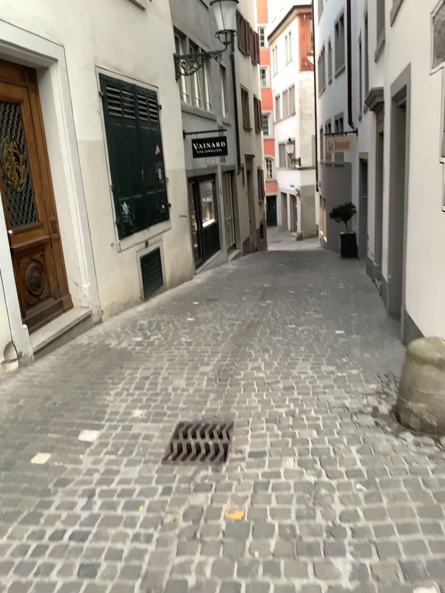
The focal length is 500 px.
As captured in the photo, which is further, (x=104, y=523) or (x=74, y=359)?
(x=74, y=359)

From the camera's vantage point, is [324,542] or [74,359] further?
[74,359]

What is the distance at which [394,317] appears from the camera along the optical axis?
4.89 metres

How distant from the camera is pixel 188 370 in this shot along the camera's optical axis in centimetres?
417

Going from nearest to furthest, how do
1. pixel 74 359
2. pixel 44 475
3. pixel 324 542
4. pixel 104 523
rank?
pixel 324 542, pixel 104 523, pixel 44 475, pixel 74 359

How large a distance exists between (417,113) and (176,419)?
8.90ft

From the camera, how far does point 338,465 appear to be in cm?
259

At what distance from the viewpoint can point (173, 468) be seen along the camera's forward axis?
2754 millimetres

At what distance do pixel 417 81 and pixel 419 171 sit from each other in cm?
62

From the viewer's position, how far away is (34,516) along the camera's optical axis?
238 centimetres

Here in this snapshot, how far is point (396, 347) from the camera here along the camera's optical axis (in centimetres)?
435

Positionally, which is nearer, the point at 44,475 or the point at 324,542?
the point at 324,542

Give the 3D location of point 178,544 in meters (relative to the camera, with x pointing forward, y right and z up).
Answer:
(2.14, -0.19, -1.07)

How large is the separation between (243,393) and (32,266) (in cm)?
265

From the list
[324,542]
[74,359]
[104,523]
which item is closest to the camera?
[324,542]

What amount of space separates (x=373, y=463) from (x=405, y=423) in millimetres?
415

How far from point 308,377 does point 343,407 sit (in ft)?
1.96

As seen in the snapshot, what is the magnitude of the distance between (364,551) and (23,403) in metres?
2.63

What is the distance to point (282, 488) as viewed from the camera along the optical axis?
245cm

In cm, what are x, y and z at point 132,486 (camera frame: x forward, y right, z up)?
(260, -48, -100)

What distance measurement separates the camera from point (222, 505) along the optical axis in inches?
93.3

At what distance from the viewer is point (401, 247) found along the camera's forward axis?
13.9 feet

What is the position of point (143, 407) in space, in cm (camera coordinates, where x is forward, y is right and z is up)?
(353, -56, -80)
